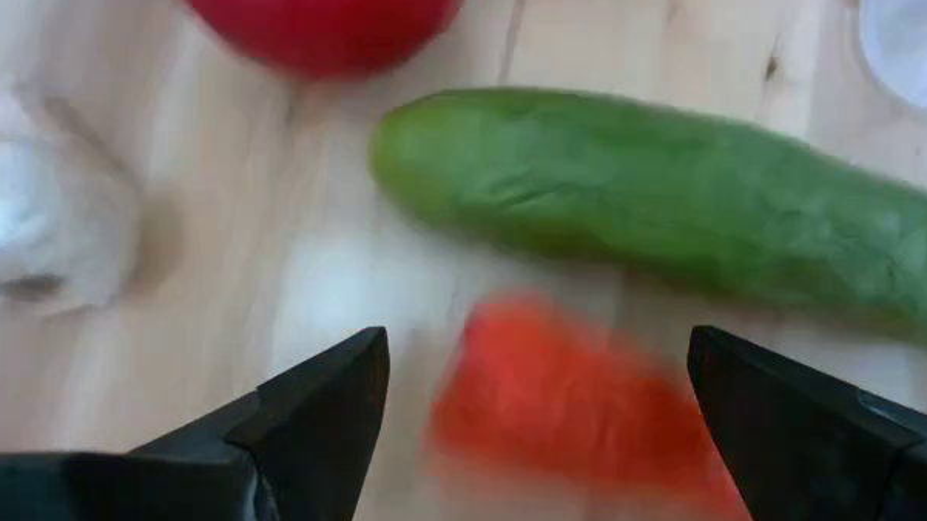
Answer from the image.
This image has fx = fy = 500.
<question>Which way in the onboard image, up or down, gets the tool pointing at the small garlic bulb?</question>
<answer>up</answer>
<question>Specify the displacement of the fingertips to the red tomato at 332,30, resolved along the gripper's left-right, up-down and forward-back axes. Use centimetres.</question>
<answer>4.1 left, then 6.6 up, then 1.0 forward</answer>
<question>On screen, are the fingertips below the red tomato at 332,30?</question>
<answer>yes</answer>
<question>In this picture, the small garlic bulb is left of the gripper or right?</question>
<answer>left</answer>
